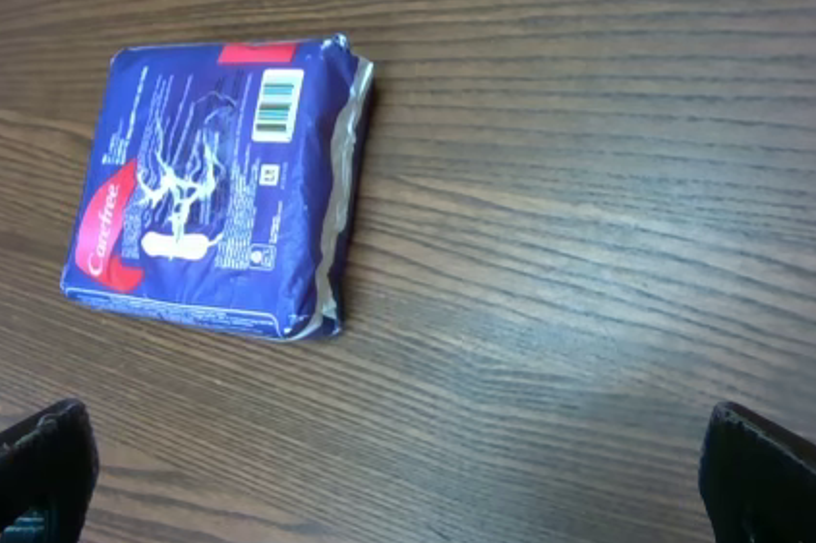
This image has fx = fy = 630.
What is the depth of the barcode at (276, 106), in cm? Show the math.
Real size ≈ 3.2 cm
Endpoints: (270, 142), (283, 69)
Size in pixels = sqrt((283 - 270)^2 + (142 - 69)^2) = 74 px
Distance = focal length * real size / size in pixels = 630 * 3.2 / 74 = 27.2 cm
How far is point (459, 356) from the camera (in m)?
0.276
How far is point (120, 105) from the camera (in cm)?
29.6
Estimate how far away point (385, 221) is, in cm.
30.0
